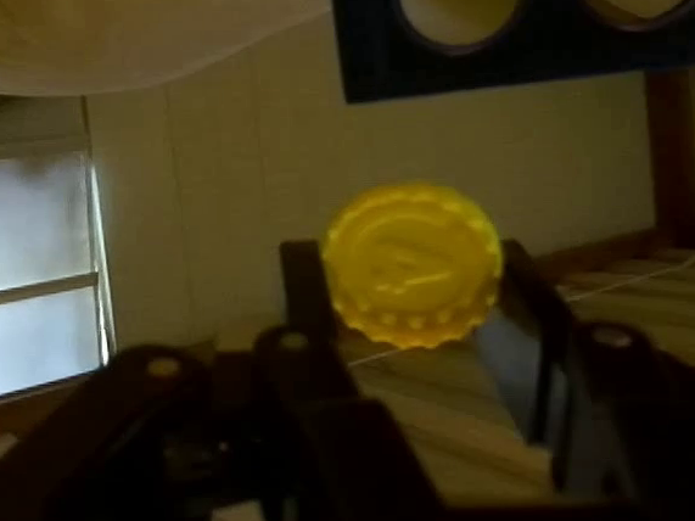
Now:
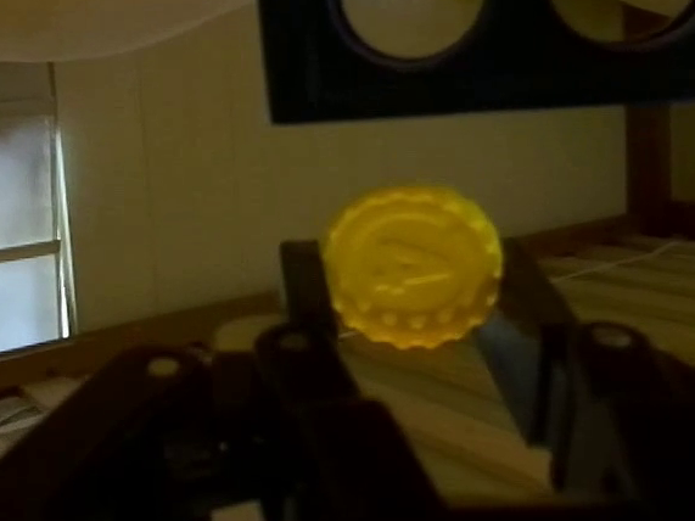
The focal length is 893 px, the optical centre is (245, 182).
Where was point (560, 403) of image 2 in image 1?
on the gripper
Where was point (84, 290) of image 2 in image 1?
[123, 321]
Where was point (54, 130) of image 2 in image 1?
[89, 165]
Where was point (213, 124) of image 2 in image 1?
[242, 153]
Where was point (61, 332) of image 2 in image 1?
[101, 362]
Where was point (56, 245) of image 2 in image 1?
[94, 277]
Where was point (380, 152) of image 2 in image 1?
[406, 175]
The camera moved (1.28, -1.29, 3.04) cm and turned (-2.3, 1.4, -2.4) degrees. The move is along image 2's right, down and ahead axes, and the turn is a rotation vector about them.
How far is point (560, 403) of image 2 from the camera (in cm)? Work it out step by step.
In image 1: it moves with the camera, so can't triangulate
Depth by eye: about 12.9 cm
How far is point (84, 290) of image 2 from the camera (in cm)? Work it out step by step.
In image 1: (123, 321)
Lens distortion: small
With the camera's turn undone = (123, 321) rotated by (2.3, -1.4, 2.4) degrees = (96, 279)
Parallax in x = 96 - 84 = 12 px
Pixels from centre = 96 - 245 = -149 px
Depth = (focal length * move right - pixels from centre * move ahead) / parallax = (893 * 1.28 - (-149) * 3.04) / 12 = (1143.04 - (-452.96)) / 12 = 1596 / 12 = 133.0 cm
